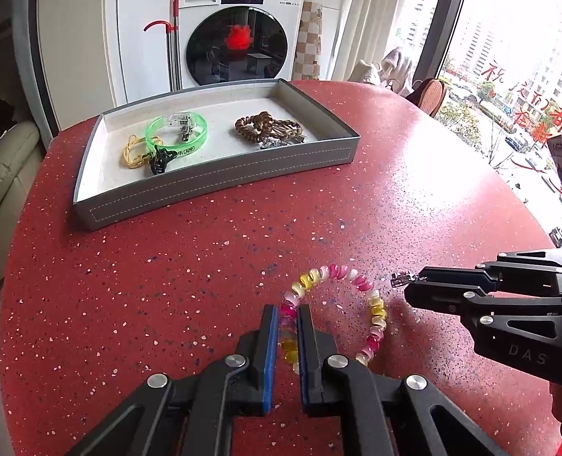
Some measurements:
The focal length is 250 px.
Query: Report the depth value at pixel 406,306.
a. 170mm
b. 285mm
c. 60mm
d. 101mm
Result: a.
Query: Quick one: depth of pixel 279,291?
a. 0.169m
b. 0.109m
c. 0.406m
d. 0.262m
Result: a.
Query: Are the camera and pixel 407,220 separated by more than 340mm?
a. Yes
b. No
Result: b.
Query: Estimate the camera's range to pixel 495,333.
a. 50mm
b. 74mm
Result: b.
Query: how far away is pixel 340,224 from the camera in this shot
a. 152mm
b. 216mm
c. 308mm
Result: b.
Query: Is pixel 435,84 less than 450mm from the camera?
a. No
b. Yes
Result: a.
